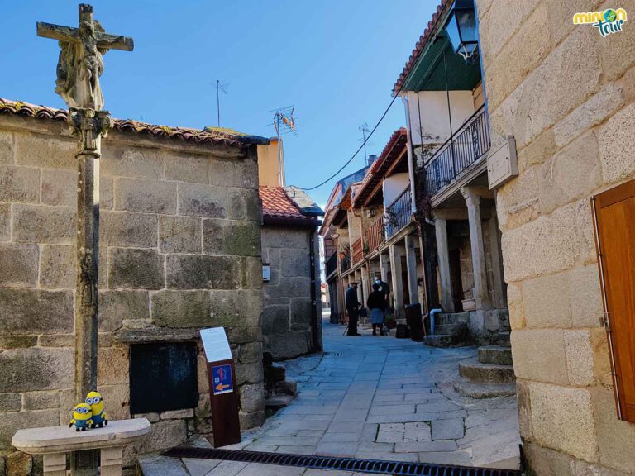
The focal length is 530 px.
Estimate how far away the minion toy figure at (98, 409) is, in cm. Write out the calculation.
Opposite edges: (92, 390), (101, 427)
Real size ≈ 23.7 cm
Size in the image = √((101 − 92)² + (427 − 390)²) = 38 px
Depth = focal length × real size / size in the image = 530 × 23.7 / 38 = 330.6 cm
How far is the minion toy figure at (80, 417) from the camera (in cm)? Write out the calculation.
Opposite edges: (80, 403), (80, 431)
Real size ≈ 17.5 cm
Size in the image = 431 − 403 = 28 px
Depth = focal length × real size / size in the image = 530 × 17.5 / 28 = 331.2 cm
